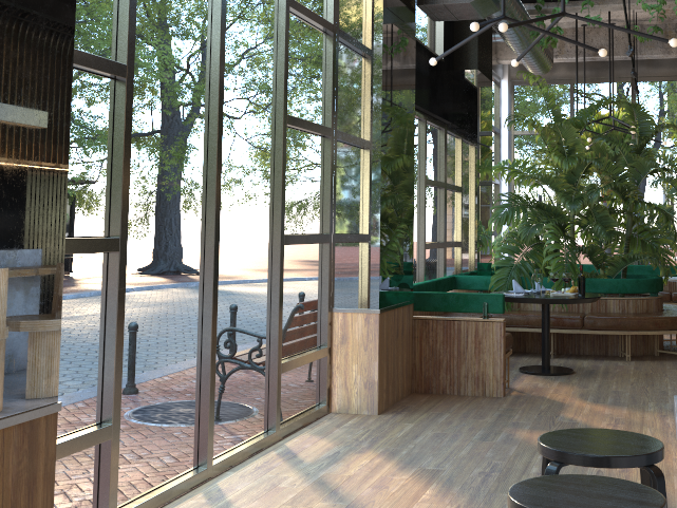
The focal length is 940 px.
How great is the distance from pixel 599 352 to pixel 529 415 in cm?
359

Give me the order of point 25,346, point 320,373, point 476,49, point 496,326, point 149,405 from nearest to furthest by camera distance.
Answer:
point 25,346
point 149,405
point 320,373
point 496,326
point 476,49

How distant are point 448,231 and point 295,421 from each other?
4.87m

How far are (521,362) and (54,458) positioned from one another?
705 cm

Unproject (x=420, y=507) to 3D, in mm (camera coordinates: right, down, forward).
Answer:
(423, 1260, 4884)

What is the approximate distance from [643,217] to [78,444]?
38.5 feet

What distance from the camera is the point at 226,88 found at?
5.60 metres

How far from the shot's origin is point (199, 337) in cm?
540

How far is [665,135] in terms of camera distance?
46.6 feet

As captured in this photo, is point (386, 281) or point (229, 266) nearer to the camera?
point (229, 266)

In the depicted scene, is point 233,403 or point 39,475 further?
point 233,403

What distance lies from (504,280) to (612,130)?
4087mm

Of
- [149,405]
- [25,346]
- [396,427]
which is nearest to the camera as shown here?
[25,346]

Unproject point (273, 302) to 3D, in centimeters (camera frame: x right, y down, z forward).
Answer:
(-43, 31, 634)

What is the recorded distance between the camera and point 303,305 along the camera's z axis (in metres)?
6.91

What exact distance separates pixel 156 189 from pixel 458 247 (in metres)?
6.56

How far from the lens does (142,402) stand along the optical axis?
486cm

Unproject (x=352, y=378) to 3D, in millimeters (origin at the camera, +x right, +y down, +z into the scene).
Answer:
(113, 928, 7260)

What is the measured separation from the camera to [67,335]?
4.24m

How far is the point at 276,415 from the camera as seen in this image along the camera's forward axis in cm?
635

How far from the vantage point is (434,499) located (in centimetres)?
503

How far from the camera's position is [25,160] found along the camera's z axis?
3.22 metres

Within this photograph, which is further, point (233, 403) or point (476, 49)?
point (476, 49)
